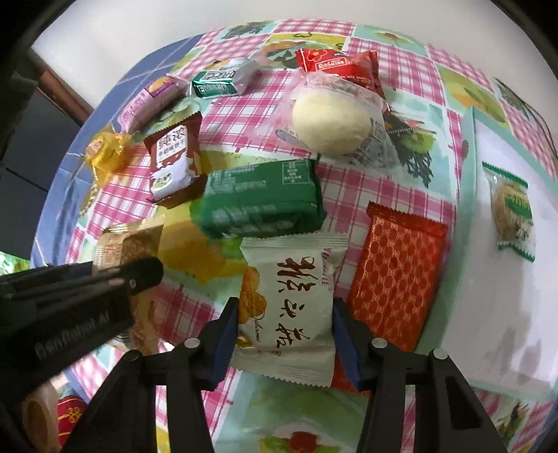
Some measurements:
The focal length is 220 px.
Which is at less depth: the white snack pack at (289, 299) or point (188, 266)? the white snack pack at (289, 299)
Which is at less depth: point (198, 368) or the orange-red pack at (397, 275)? point (198, 368)
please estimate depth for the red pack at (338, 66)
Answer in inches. around 4.9 inches
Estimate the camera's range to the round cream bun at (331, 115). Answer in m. around 0.114 meters
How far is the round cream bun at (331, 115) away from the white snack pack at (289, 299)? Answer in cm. around 11.3 centimeters
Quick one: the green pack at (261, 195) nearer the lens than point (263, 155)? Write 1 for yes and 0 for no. 1
